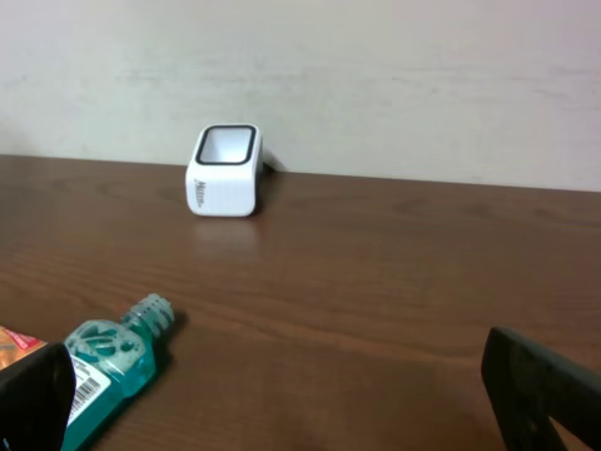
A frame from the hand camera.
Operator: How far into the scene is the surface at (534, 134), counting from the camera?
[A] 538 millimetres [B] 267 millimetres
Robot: [A]
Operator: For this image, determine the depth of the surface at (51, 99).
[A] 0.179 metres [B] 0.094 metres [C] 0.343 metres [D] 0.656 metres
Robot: [D]
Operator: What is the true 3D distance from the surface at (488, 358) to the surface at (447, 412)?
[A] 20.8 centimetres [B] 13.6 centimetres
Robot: [A]
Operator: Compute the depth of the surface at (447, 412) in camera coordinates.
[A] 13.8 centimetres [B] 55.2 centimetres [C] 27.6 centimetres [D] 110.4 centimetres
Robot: [C]
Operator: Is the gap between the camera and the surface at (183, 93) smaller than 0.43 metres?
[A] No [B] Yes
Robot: [A]
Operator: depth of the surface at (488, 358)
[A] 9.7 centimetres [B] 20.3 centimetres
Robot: [A]
